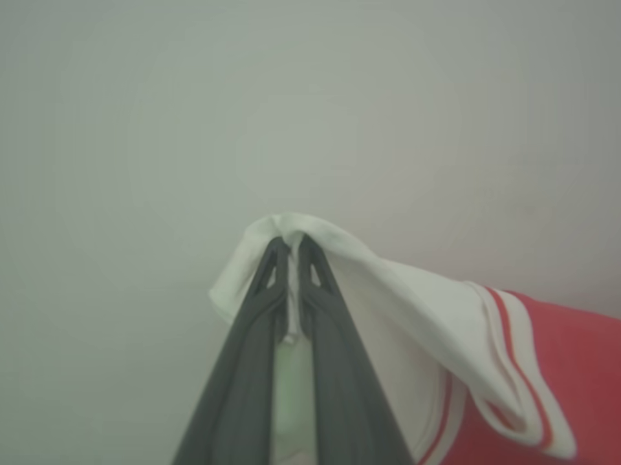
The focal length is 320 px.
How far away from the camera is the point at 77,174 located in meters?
0.202

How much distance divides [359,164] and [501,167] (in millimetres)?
91

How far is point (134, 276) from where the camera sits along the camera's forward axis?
22.8 cm

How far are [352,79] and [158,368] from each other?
26.7cm

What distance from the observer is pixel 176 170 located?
0.662 ft

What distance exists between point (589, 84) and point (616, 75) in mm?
27

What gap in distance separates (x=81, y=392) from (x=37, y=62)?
0.259m

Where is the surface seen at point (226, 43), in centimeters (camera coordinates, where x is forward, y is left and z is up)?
(19.9, 5.4, 12.3)

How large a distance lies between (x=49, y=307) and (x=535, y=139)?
373 mm

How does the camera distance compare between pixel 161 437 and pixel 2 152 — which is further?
pixel 161 437

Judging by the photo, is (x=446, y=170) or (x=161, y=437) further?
(x=161, y=437)

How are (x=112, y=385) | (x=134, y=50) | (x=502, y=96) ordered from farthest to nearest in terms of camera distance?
(x=112, y=385) > (x=502, y=96) > (x=134, y=50)

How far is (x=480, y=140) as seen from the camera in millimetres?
205

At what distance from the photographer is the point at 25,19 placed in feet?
0.583

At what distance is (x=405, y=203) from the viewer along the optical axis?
20.9 cm

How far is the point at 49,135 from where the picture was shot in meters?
0.193

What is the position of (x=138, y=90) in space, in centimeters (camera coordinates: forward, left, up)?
(18.8, 10.6, 8.7)

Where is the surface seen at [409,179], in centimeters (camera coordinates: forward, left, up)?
(20.4, -6.4, 3.4)

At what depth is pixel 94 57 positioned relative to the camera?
18.4 cm

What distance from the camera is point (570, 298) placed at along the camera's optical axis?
0.761 feet

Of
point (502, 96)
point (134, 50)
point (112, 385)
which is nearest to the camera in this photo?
point (134, 50)

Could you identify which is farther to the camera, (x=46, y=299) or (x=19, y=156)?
(x=46, y=299)

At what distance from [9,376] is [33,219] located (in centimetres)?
16.0
